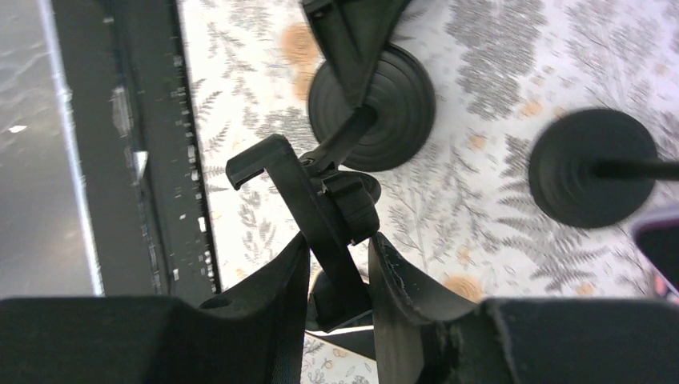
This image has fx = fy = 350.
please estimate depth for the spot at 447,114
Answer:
about 32.8 centimeters
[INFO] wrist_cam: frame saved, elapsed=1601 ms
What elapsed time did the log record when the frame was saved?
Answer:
1601 ms
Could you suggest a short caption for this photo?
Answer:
A black gripper reaches over black round-based stands on a leafy patterned cloth.
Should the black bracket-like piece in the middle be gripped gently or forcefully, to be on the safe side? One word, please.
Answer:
Gently
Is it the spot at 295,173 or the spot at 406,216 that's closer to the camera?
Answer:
the spot at 295,173
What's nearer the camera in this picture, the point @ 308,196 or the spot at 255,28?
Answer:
the point @ 308,196
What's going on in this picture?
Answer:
Seen from above, dark gripper fingers are close to a black angled bracket-like object, with round black bases standing on a white cloth printed with ferns and flowers.
